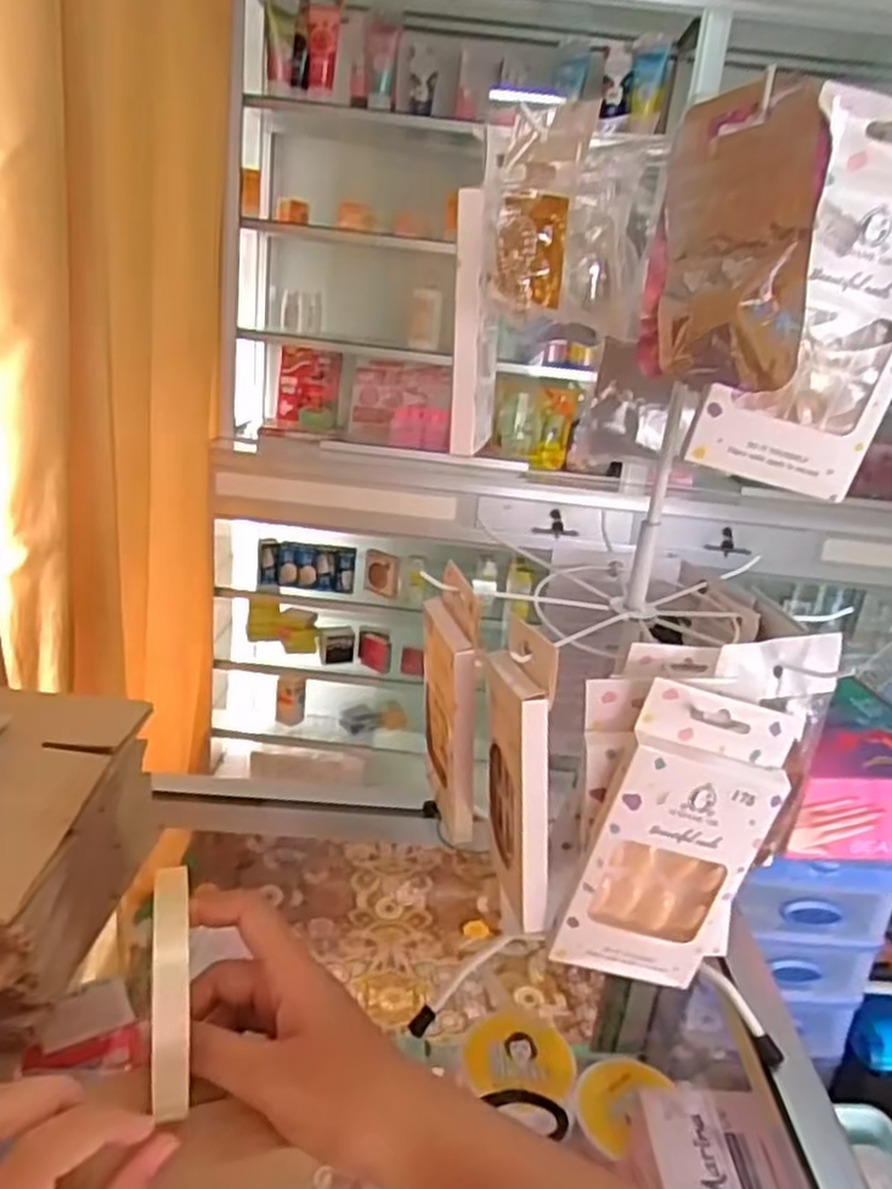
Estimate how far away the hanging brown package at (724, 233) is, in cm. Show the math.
Opposite edges: (765, 73), (716, 383)
Actual span: about 11.0 cm
Span in the image = sqrt((765 - 716)^2 + (383 - 73)^2) = 314 px
Focal length: about 840 px
Distance from the camera = focal length * actual span / span in the image = 840 * 11.0 / 314 = 29.4 cm
